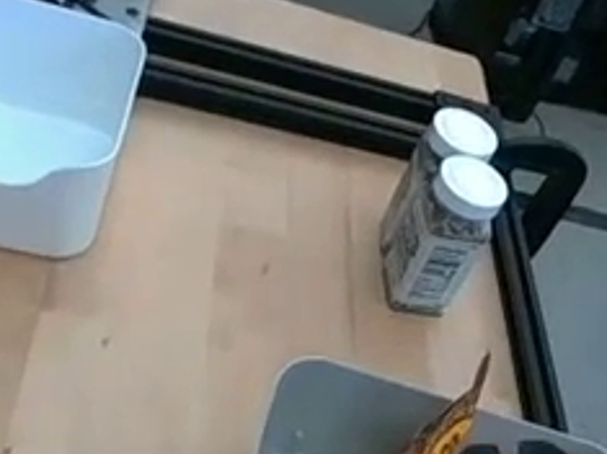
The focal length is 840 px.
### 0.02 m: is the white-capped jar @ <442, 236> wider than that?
Yes.

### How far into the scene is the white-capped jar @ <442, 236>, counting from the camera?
About 51.4 cm.

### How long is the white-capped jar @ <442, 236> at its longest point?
My estimate is 11.1 cm.

